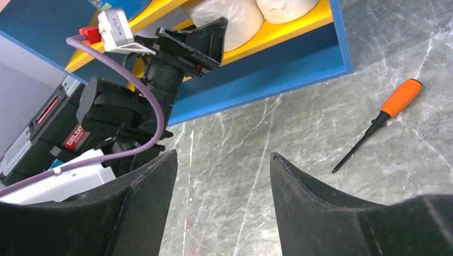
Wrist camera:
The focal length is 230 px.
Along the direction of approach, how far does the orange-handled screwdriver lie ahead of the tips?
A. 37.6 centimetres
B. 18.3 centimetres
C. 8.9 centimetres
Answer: B
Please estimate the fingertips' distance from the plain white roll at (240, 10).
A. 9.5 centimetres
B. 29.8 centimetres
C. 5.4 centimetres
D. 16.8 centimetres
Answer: B
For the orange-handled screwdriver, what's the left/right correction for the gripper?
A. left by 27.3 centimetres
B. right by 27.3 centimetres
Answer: B
